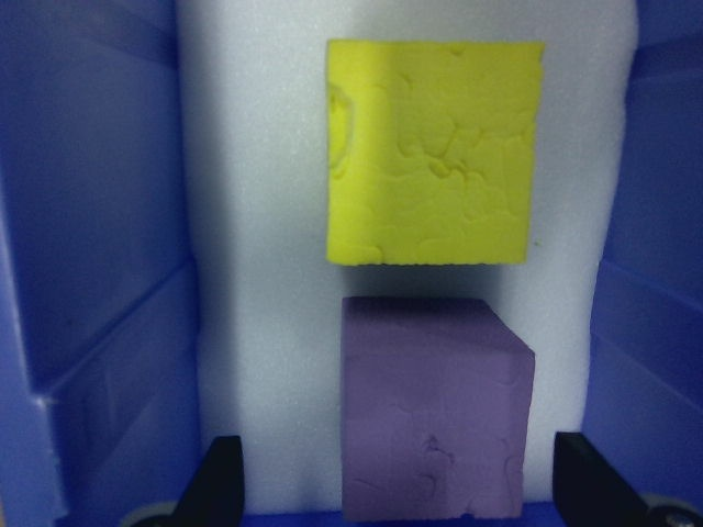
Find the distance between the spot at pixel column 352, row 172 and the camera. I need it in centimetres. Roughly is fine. 14
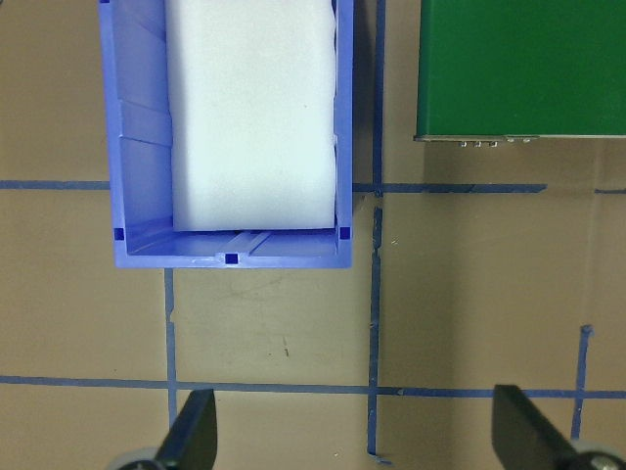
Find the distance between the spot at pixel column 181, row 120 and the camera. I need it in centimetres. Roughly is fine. 47
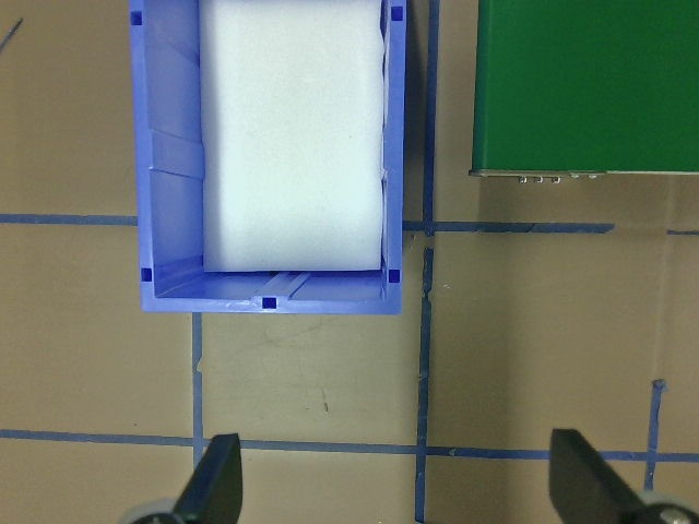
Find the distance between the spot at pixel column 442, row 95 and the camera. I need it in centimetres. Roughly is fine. 50
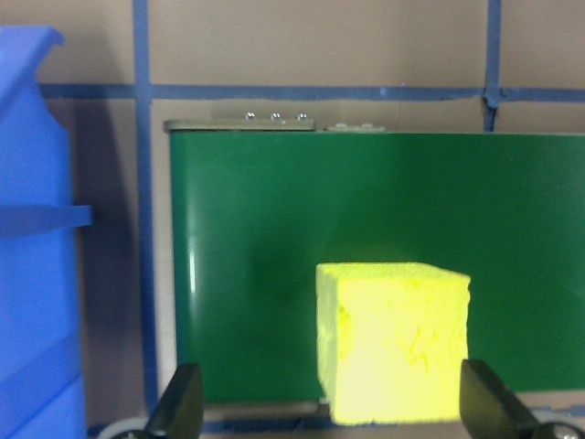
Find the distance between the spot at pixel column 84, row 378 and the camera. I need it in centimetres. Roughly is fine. 30
